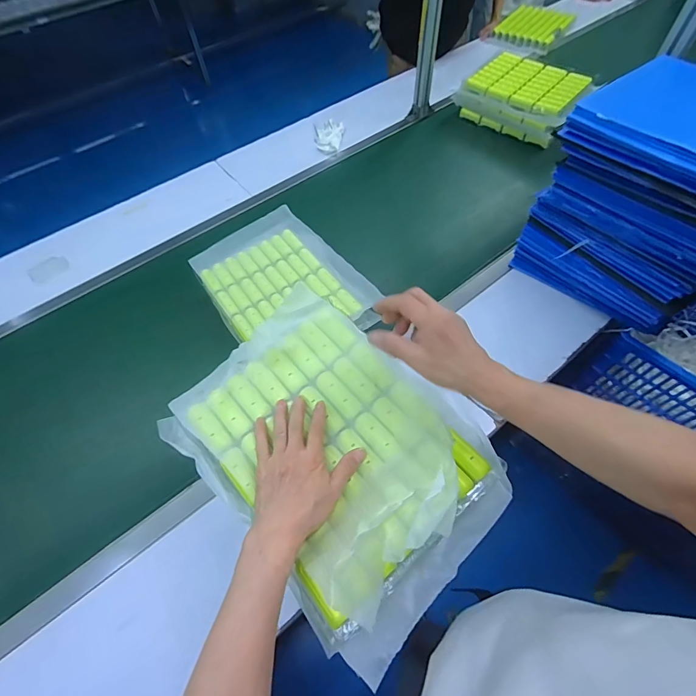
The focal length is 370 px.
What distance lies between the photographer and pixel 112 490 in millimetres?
1304

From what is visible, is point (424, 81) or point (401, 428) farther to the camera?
point (424, 81)

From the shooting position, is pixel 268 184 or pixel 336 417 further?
pixel 268 184

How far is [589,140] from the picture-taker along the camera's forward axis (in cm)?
67.1

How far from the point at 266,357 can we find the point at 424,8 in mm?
1248

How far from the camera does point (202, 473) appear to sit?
19.24 inches

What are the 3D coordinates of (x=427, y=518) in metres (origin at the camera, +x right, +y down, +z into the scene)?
(0.080, 0.170, 0.374)

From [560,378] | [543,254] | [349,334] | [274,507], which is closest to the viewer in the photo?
[274,507]

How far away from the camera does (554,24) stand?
168.2cm

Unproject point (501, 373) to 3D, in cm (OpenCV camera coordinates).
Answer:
(15.8, 2.7, 38.5)

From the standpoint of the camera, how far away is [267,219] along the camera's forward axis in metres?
0.96

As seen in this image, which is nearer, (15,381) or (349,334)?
(349,334)

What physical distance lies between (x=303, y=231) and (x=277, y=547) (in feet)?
2.49

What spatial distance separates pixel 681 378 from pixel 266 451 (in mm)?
882

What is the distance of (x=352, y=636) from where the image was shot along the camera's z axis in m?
0.40

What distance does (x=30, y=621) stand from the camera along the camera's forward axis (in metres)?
0.67

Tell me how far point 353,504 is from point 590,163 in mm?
733

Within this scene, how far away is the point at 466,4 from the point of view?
1.51m

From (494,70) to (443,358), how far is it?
1.37 m

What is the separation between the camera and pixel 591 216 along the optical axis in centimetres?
75.1

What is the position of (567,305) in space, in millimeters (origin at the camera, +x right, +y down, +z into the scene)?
(526, -103, 894)

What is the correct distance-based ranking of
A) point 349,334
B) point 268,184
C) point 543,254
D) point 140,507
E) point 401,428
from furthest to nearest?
point 140,507
point 268,184
point 543,254
point 349,334
point 401,428

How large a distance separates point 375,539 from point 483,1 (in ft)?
8.48
